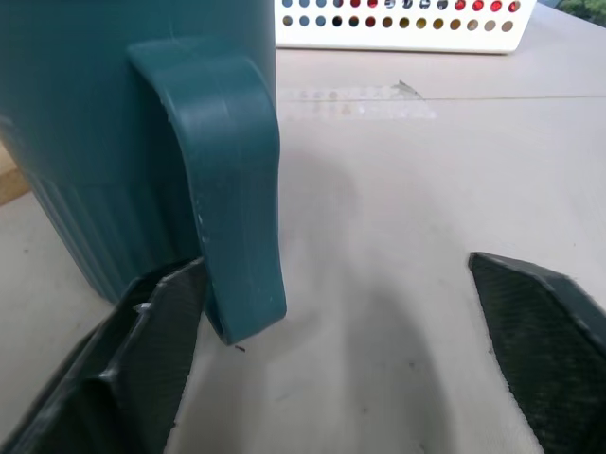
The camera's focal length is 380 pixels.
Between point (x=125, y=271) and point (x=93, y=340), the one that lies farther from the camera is point (x=125, y=271).
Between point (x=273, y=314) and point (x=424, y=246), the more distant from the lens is point (x=424, y=246).
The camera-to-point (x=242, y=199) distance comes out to 7.4 cm.
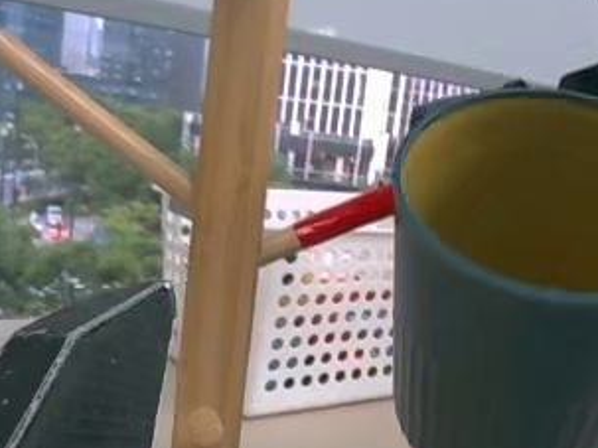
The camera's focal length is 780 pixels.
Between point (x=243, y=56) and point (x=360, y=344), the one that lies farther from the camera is point (x=360, y=344).
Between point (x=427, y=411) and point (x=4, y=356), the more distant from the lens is point (x=427, y=411).
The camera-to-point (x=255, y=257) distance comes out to 23.2 cm.
